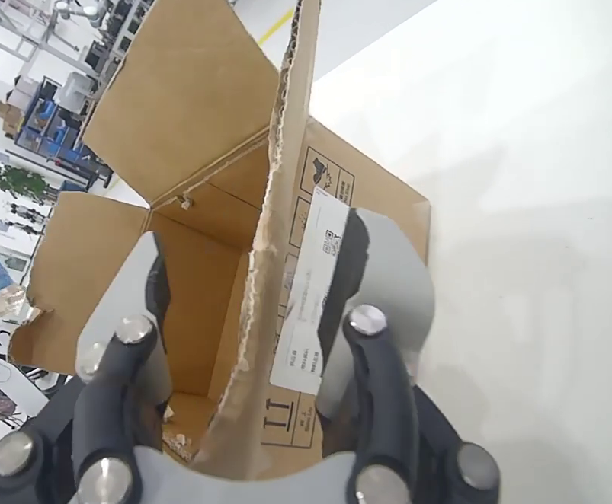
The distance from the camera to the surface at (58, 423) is 69 millimetres.
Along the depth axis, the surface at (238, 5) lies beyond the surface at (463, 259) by 2834 millimetres.
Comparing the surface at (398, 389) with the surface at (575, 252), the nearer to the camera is the surface at (398, 389).
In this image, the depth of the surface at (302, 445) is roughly 229 millimetres.
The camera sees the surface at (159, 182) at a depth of 394 millimetres.
